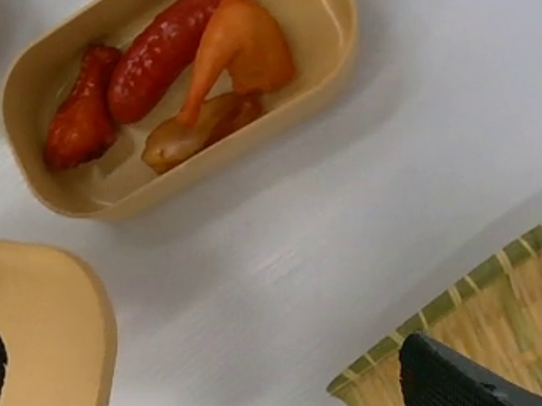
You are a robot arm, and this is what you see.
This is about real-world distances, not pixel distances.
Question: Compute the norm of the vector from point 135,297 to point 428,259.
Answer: 16.0 centimeters.

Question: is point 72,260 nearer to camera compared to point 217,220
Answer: Yes.

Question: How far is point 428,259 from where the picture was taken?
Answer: 34.0 centimeters.

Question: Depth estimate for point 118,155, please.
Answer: 37.1 centimeters.

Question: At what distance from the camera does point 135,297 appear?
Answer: 36.5 centimeters.

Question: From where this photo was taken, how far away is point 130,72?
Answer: 34.7 centimeters.

